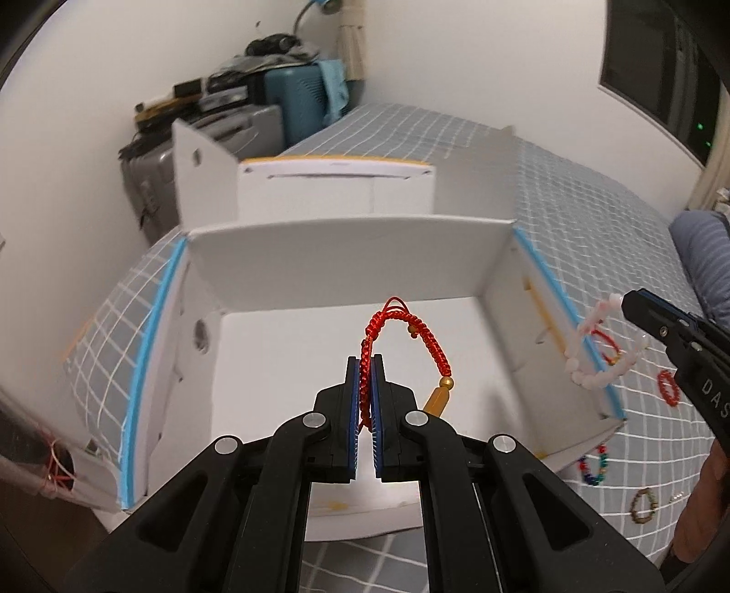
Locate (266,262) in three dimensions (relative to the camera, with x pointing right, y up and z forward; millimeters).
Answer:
(-91, 35, 255)

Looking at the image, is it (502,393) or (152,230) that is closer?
(502,393)

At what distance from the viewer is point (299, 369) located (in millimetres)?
268

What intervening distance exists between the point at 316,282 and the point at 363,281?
1.94 inches

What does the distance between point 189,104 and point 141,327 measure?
2.099ft

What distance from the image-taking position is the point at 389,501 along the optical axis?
7.60 inches

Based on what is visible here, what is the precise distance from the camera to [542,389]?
22.7 cm

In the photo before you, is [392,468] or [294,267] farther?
[294,267]

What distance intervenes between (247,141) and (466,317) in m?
0.679

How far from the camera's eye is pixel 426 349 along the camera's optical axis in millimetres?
294

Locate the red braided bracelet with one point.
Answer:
(402, 338)

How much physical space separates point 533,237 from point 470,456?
1.819 feet

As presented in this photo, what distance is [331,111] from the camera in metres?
0.828

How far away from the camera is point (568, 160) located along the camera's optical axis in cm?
79.3

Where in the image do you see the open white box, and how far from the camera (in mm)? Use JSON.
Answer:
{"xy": [347, 256], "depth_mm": 267}

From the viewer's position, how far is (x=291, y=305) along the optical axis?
30.8cm

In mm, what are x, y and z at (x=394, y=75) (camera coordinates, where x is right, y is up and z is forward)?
(132, 928, 884)

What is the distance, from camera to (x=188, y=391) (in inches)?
7.66

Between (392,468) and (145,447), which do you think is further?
(145,447)
